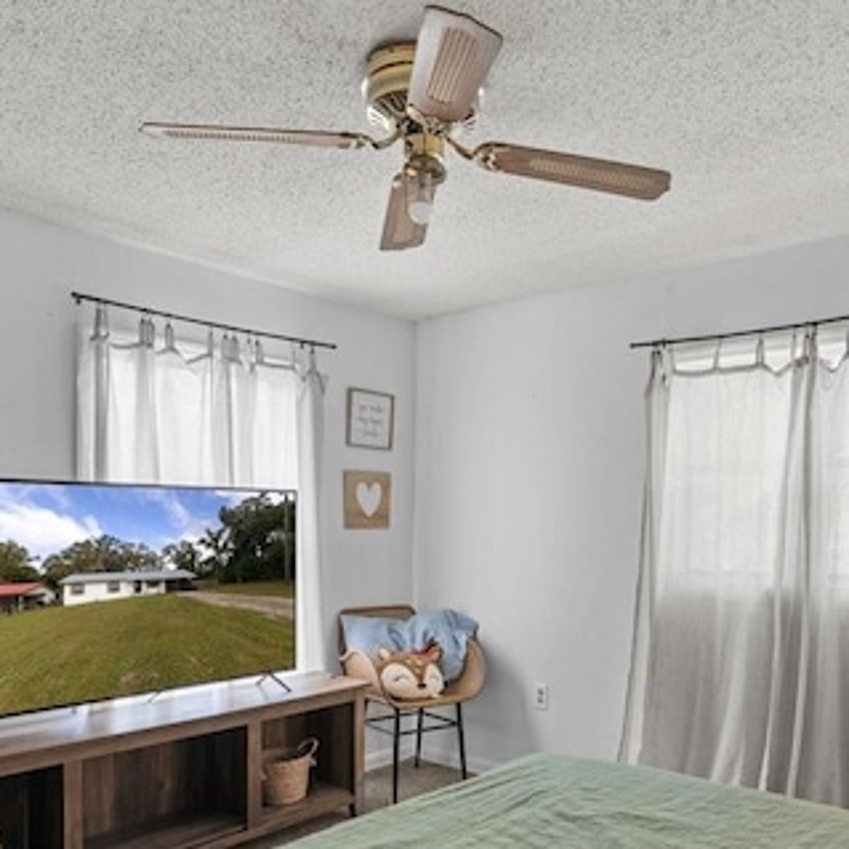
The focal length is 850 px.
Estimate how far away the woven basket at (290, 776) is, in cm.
358.0
